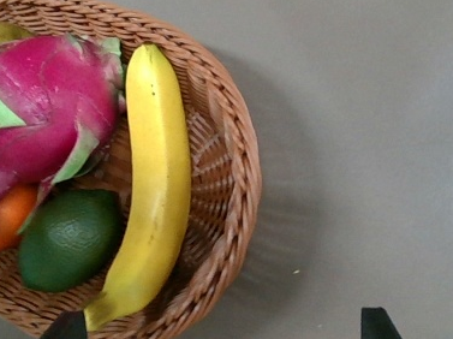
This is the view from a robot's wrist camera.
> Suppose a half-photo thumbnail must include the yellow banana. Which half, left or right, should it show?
left
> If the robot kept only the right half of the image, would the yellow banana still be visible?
no
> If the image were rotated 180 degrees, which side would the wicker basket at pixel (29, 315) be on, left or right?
right
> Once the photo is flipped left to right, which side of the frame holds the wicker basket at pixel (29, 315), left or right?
right
